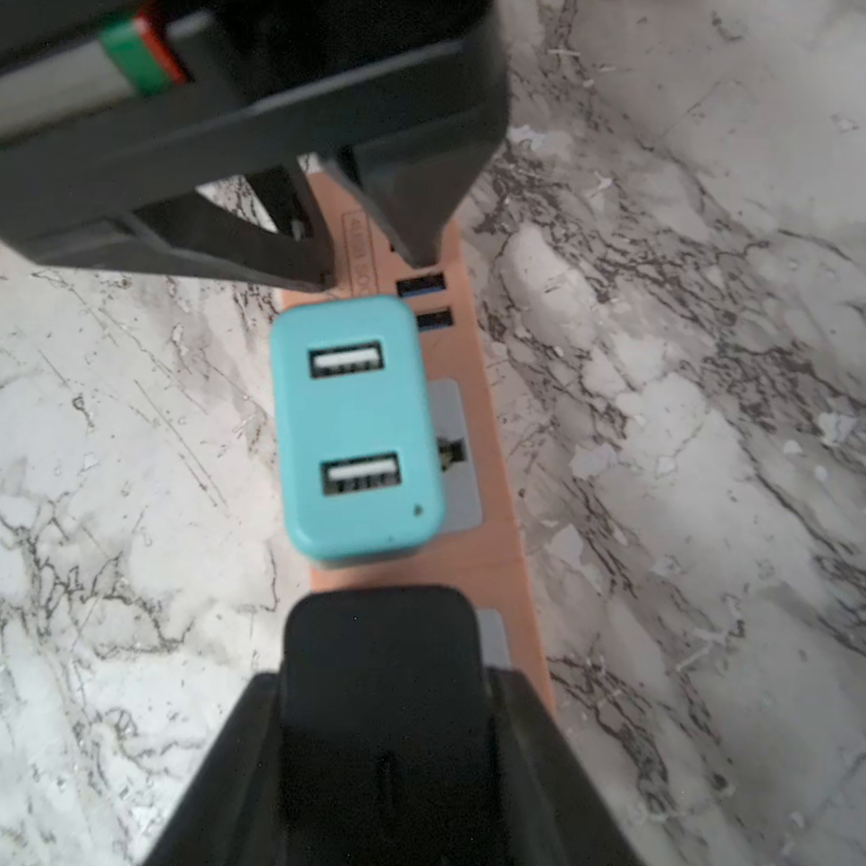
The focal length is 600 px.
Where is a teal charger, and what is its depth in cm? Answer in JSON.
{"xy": [354, 428], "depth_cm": 9.7}
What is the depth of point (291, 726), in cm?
8.4
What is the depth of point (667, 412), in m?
0.169
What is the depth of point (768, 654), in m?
0.151
